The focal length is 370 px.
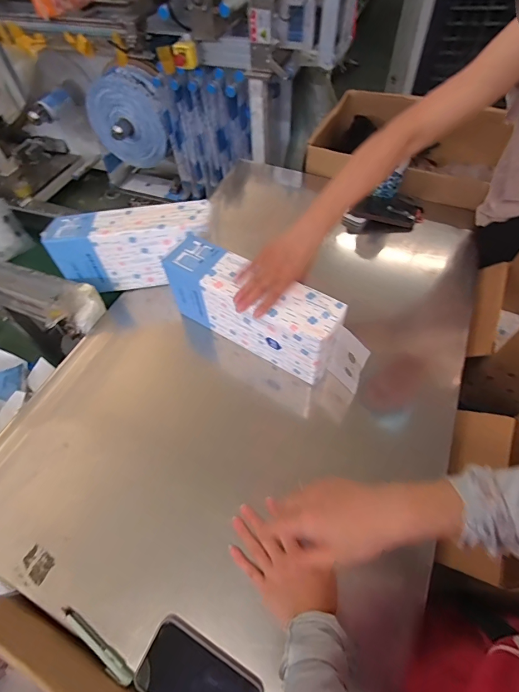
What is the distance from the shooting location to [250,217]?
5.344 feet

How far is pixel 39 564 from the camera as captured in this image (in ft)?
1.841

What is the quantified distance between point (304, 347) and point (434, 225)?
1.901 ft

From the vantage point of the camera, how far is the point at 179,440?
75.4 cm

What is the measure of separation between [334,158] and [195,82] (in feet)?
2.329

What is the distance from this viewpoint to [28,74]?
1.729 meters

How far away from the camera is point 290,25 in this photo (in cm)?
103.8

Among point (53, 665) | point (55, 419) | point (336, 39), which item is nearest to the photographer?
point (53, 665)

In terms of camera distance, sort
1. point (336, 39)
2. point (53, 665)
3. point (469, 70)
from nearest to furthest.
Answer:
point (53, 665)
point (469, 70)
point (336, 39)

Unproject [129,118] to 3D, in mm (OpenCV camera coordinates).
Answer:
(-580, -1018, 1524)

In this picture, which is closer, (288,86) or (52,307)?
(52,307)

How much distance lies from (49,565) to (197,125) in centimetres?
152.5

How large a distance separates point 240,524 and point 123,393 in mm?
334

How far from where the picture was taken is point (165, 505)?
683mm

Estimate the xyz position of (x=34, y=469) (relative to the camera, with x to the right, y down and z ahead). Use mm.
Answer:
(-372, 197, 627)

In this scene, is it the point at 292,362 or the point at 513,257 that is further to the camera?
the point at 513,257

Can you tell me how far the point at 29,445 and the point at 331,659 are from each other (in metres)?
0.540

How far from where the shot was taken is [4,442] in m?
0.654

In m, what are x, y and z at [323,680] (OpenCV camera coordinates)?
(0.061, 0.320, 0.401)

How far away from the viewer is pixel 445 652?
18.52 inches

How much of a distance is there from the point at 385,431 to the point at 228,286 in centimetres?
89.0

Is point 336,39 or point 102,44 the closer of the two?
point 336,39

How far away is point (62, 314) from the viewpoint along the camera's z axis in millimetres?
762
